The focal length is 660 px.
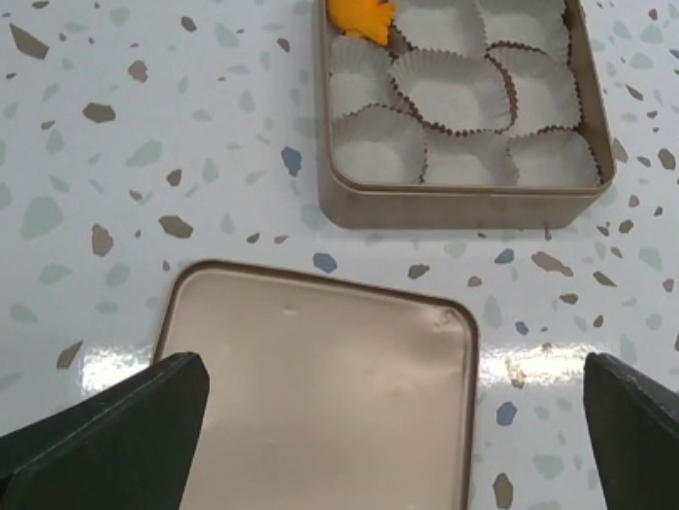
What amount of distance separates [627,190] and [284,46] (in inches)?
10.58

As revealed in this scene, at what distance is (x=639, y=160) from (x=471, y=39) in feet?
0.51

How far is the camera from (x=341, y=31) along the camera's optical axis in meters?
0.45

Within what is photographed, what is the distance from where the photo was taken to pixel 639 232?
44.7 cm

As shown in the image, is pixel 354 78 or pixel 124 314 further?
pixel 354 78

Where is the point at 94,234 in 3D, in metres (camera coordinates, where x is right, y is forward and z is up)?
(-0.142, 0.405, 0.012)

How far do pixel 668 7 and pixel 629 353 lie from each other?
31.5 centimetres

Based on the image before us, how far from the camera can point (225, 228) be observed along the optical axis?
0.41 meters

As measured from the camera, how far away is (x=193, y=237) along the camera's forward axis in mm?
411

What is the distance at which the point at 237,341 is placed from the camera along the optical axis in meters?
0.39

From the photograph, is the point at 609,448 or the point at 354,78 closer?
the point at 609,448

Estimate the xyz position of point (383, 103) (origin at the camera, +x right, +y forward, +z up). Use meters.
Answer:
(0.030, 0.438, 0.102)

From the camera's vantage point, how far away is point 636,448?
10.6 cm

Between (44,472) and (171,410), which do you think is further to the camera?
(171,410)

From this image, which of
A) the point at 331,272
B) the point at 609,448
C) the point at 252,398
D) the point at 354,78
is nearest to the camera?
the point at 609,448

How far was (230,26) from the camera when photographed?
0.47m

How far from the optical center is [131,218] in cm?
41.1

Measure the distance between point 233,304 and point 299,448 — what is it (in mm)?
92

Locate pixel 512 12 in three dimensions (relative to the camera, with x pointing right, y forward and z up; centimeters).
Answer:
(12.8, 47.1, 18.0)

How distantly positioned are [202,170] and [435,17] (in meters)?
0.20

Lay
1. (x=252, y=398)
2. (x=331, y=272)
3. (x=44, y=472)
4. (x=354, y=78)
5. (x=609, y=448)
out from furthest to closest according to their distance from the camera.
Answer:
(x=354, y=78), (x=331, y=272), (x=252, y=398), (x=609, y=448), (x=44, y=472)

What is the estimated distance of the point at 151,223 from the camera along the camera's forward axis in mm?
411

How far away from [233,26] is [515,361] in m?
0.30
